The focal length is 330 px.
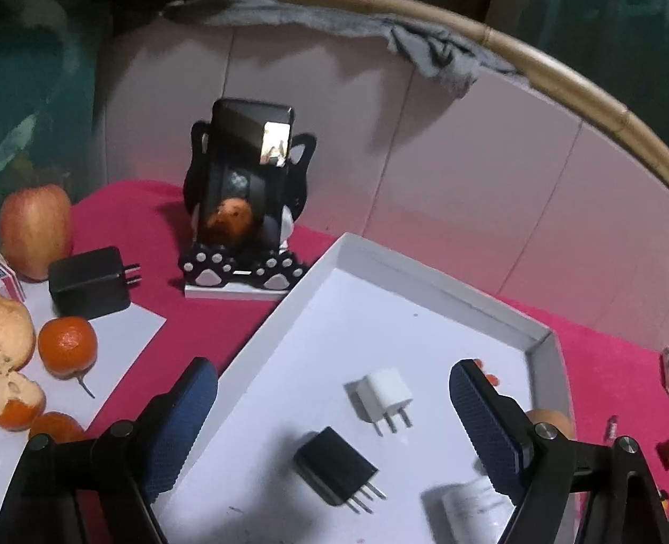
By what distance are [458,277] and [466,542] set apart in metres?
0.32

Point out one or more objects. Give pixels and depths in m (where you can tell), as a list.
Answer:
- apple (36, 229)
- black charger (336, 465): 0.161 m
- white tray (369, 256): 0.324 m
- white charger (386, 393): 0.204 m
- cat-paw stand (245, 187): 0.267 m
- white bottle (468, 522): 0.132 m

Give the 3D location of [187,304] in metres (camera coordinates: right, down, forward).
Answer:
(-0.121, 0.026, 0.250)

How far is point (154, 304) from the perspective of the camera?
0.24 metres

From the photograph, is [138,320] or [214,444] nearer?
[214,444]

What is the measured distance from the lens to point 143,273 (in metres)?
0.26

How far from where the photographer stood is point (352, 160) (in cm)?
33.9

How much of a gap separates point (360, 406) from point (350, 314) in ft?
0.31

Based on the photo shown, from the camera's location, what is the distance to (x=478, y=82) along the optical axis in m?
0.27

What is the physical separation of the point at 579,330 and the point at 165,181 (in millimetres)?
622

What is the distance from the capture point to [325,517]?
14.9cm

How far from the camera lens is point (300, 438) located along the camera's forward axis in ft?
0.62

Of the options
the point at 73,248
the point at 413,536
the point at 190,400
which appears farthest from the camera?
the point at 73,248

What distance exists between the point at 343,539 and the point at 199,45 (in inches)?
18.18

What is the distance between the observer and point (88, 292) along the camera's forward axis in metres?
0.19

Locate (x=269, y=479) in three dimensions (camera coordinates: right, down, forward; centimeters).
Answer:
(-3.8, 12.2, 16.1)

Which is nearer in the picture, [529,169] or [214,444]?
[214,444]

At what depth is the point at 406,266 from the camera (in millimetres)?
318
